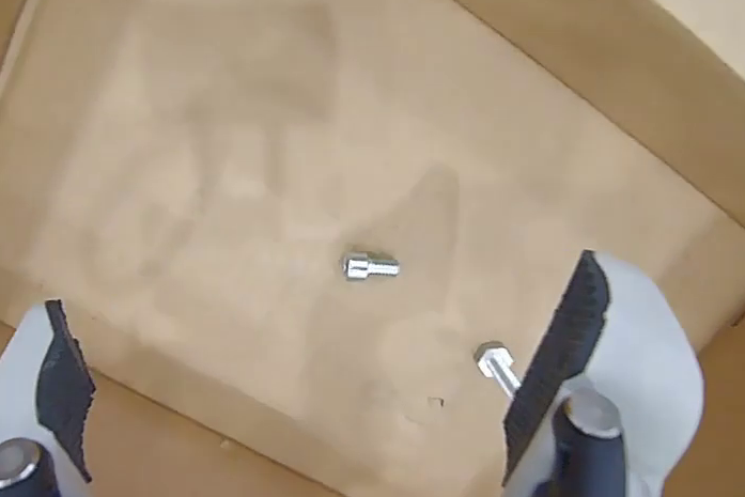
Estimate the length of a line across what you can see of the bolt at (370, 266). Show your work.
Actual size ≈ 2.2 cm
Endpoints: (343, 266), (399, 266)
Apparent size = 399 - 343 = 56 px
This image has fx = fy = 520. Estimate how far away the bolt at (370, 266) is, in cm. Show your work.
Depth = focal length · actual size / apparent size = 520 · 2.2 / 56 = 20.4 cm
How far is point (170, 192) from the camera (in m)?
0.200
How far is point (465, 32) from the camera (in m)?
0.179
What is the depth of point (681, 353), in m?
0.086
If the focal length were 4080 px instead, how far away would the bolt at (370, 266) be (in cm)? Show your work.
Depth = focal length · actual size / apparent size = 4080 · 2.2 / 56 = 160.3 cm
